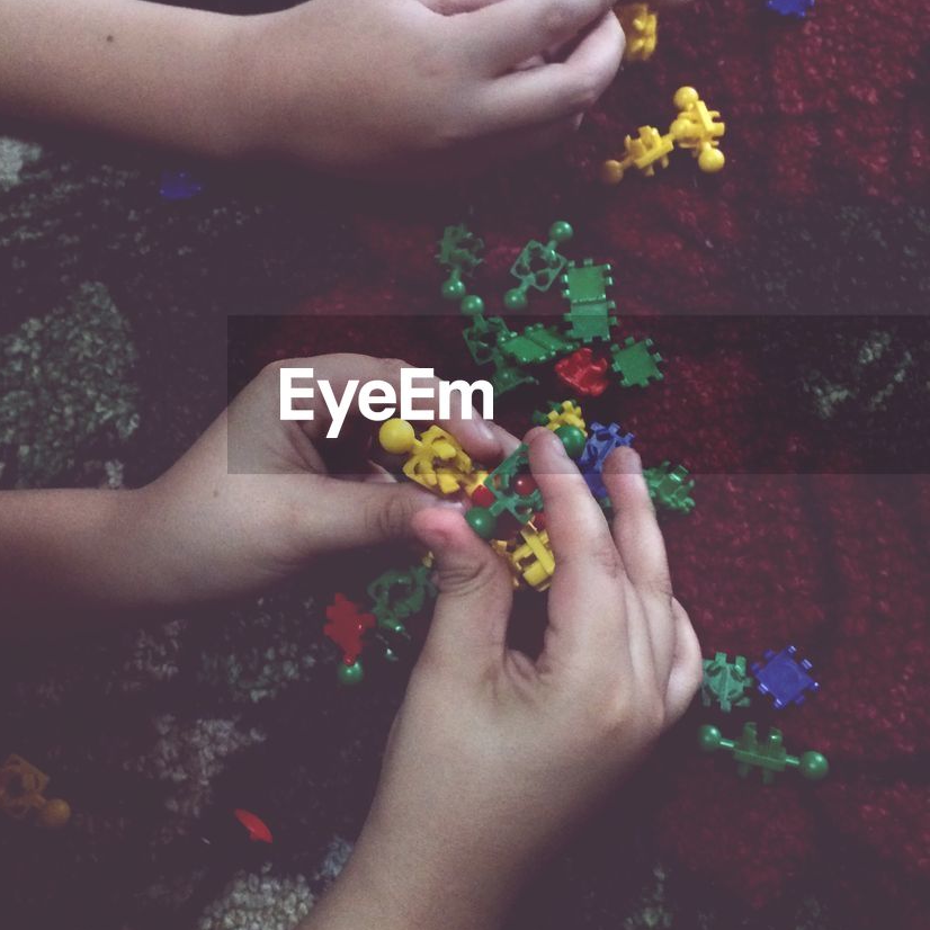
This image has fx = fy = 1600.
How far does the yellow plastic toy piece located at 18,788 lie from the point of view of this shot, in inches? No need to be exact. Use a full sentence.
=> Seen from the camera, the yellow plastic toy piece located at 18,788 lies at a depth of 18 in.
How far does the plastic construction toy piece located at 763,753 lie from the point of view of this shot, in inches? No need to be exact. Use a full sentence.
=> Seen from the camera, the plastic construction toy piece located at 763,753 lies at a depth of 18 in.
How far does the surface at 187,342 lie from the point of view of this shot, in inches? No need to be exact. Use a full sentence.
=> Seen from the camera, the surface at 187,342 lies at a depth of 19 in.
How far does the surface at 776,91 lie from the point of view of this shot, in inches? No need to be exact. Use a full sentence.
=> Seen from the camera, the surface at 776,91 lies at a depth of 20 in.
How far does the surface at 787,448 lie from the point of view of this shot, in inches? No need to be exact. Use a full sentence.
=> Seen from the camera, the surface at 787,448 lies at a depth of 19 in.
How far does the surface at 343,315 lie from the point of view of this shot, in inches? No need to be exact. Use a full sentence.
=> Seen from the camera, the surface at 343,315 lies at a depth of 19 in.
